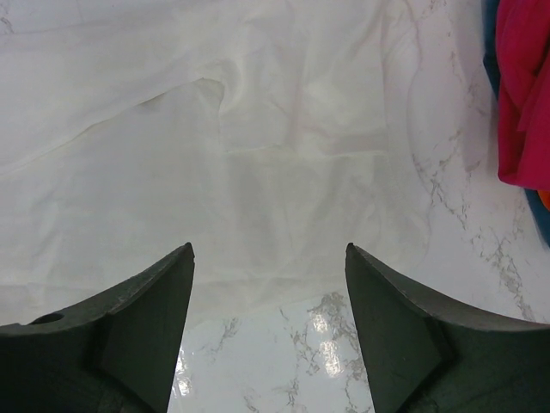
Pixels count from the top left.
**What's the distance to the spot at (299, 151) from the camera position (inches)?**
11.6 inches

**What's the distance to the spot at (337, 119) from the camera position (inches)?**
11.7 inches

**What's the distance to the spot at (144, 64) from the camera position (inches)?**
11.1 inches

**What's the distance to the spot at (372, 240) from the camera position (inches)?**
11.9 inches

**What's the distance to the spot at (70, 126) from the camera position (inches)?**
10.9 inches

